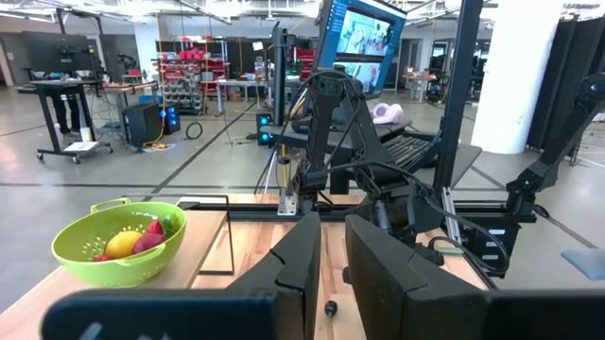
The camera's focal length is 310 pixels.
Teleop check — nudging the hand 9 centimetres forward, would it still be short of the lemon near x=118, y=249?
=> yes
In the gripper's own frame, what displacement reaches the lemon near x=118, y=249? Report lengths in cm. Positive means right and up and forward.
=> (-24.9, -16.9, 23.3)
